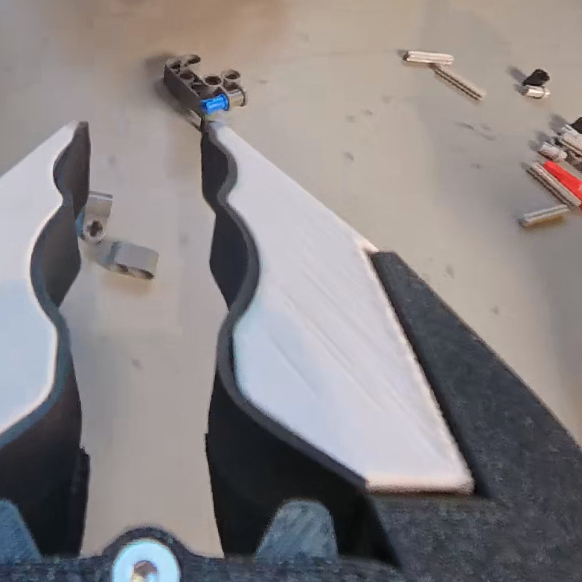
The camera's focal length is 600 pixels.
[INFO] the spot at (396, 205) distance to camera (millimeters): 244
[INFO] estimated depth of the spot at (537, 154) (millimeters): 286
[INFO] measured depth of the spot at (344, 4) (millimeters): 281
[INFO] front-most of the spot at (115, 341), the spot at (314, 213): spot at (314, 213)
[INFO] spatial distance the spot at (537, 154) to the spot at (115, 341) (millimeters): 205
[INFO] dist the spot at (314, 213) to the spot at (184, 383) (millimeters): 96
